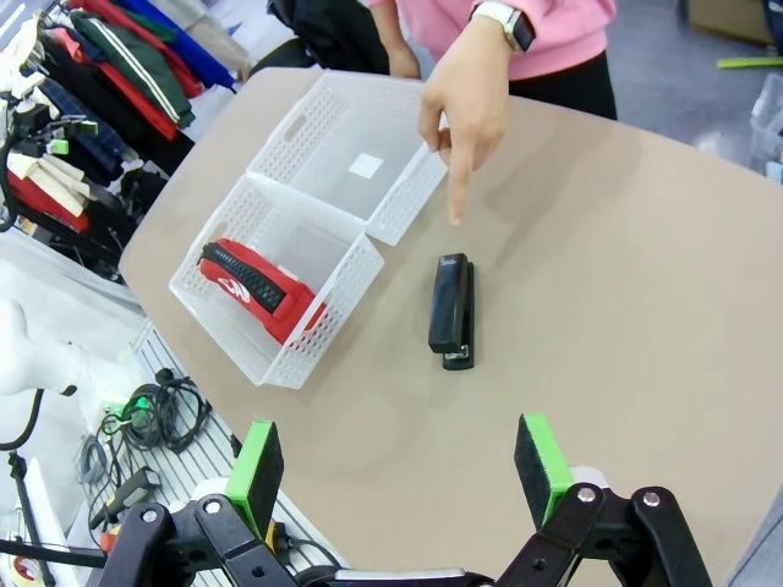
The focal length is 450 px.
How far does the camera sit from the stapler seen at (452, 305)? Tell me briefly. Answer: Close to 16.8 inches.
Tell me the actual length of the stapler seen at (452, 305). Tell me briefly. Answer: Around 4.7 inches long.
